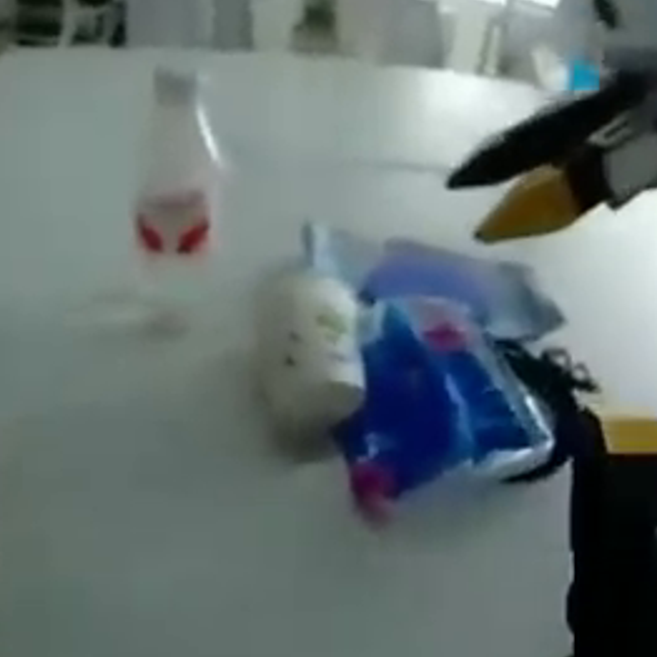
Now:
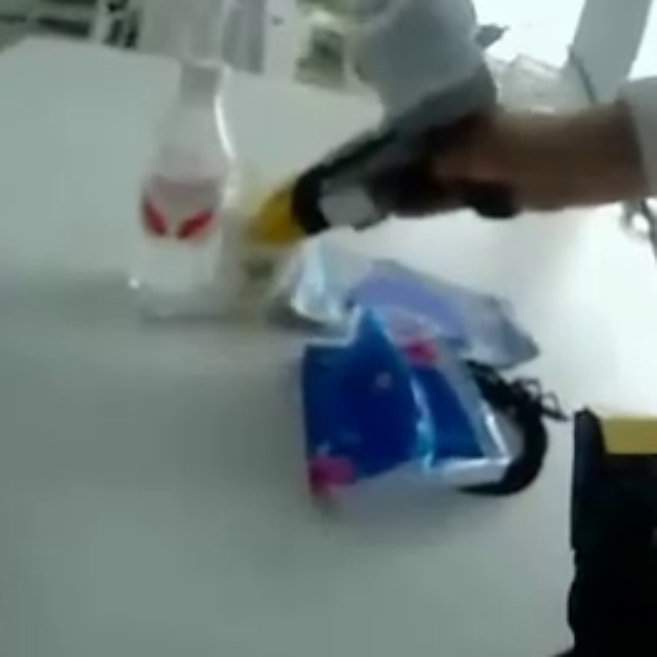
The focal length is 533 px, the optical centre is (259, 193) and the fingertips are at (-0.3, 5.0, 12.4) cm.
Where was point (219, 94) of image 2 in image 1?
[198, 100]
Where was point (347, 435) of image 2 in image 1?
[378, 439]
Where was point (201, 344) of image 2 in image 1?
[215, 358]
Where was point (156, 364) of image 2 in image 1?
[170, 385]
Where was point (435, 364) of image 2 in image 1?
[465, 350]
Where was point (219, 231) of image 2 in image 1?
[219, 239]
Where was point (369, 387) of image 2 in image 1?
[401, 387]
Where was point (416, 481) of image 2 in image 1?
[459, 480]
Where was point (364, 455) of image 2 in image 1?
[398, 459]
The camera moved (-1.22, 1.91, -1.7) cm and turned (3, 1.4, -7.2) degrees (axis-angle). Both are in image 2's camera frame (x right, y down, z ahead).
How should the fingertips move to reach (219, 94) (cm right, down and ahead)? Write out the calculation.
Same point in image 1: (198, 100)
Lens distortion: small
Corrected for the turn = (198, 100) rotated by (-3, -1.4, 7.2) degrees = (196, 121)
Disparity in y = 121 - 94 = 27 px
Pixels from centre = 121 - 193 = -72 px
Depth = (focal length × move down - pixels from centre × move ahead) / disparity = (533 × 1.91 - (-72) × (-1.7)) / 27 = (1018.03 - 122.4) / 27 = 895.63 / 27 = 33.2 cm
Right of the camera ≈ -2.6 cm
Down from the camera ≈ -6.3 cm
Offset = (right, down, depth) - fingertips = (-2.6, -6.3, 33.2) - (-0.3, 5.0, 12.4) = (-2.3, -11.3, 20.8) cm
Would the fingertips close on that exact spot? no
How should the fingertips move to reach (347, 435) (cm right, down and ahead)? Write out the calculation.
Same point in image 1: (378, 439)
Lens distortion: too large to triangulate
Depth by eye ≈ 28.1 cm
Right of the camera ≈ 5.0 cm
Down from the camera ≈ 13.9 cm
Offset = (right, down, depth) - fingertips = (5.0, 13.9, 28.1) - (-0.3, 5.0, 12.4) = (5.3, 8.9, 15.7) cm
Would the fingertips close on that exact spot? no
